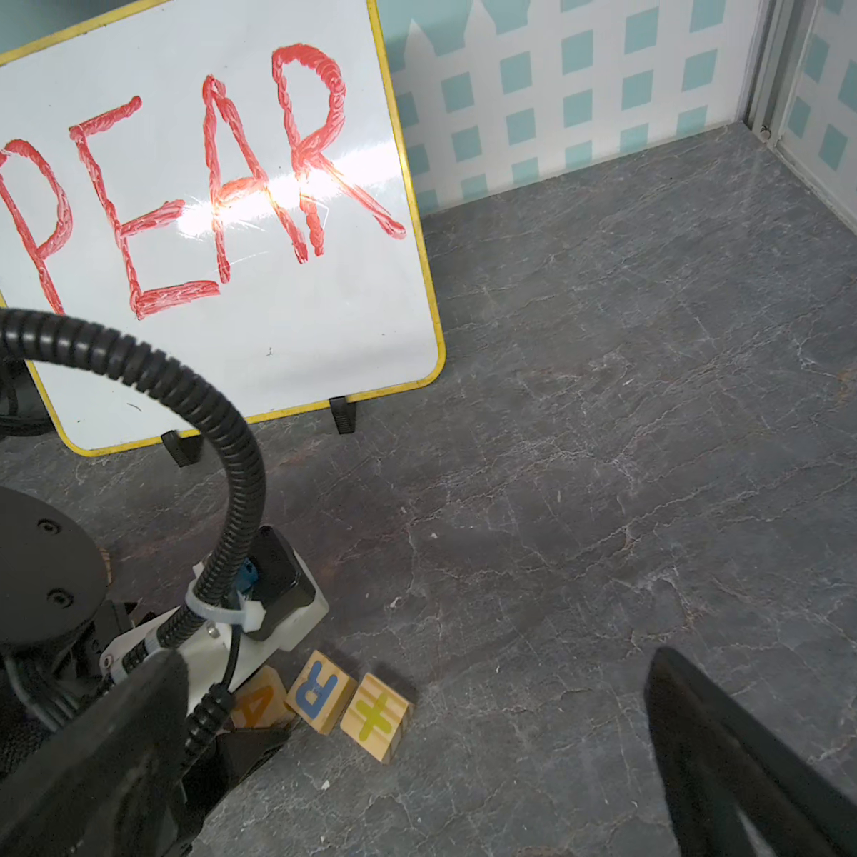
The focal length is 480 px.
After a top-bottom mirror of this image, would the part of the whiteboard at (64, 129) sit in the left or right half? left
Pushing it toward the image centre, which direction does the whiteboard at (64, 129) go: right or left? right
